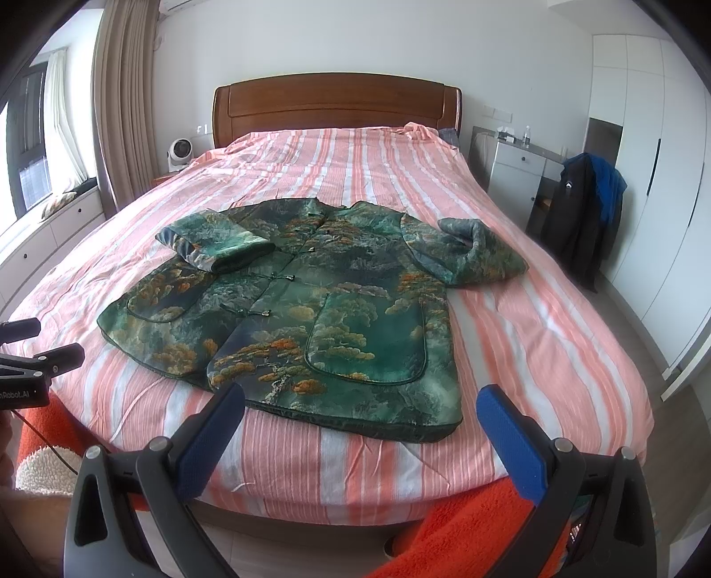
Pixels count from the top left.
Operator: Depth reading at pixel (381, 296)?
Robot: 40.5 cm
Operator: Depth reading at the wooden headboard seen at (338, 102)?
Robot: 159.3 cm
Operator: In this picture, how far from the camera is the orange blanket seen at (467, 529)?
Robot: 20.9 cm
Operator: Between the small fan seen at (180, 154) and pixel (273, 194), which is further from where the shot was taken?
Robot: the small fan seen at (180, 154)
Operator: What's the depth to pixel (502, 160)?
Robot: 152.6 cm
